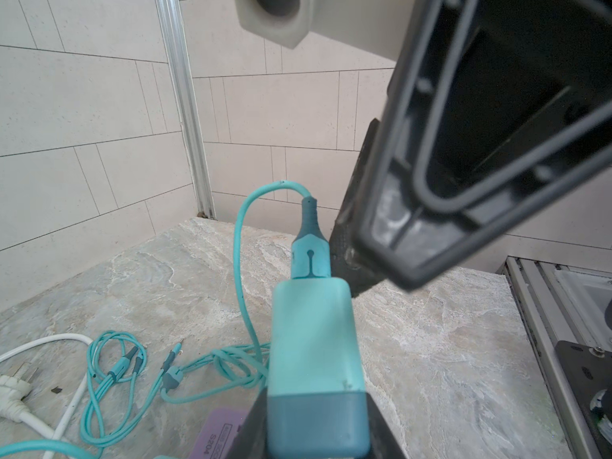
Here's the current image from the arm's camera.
how to center the jaws on the teal charger block seen at column 315, row 356? left or right, up or down, how much
A rough figure will do.
Right 0 inches and up 1 inch.

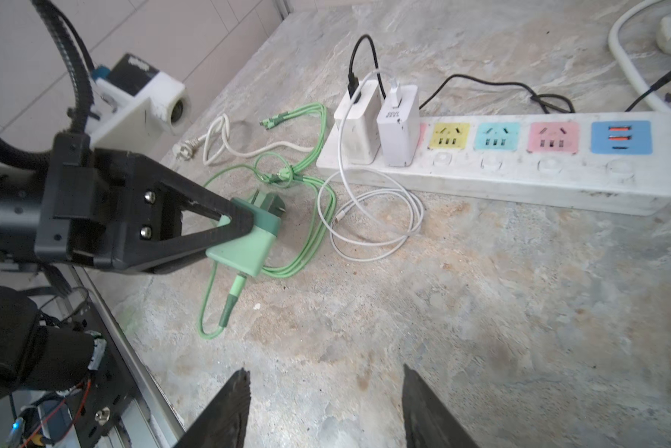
how to center the jaws on the white power strip? left or right, up or down, how much
A rough figure will do.
Right 7 inches and up 2 inches.

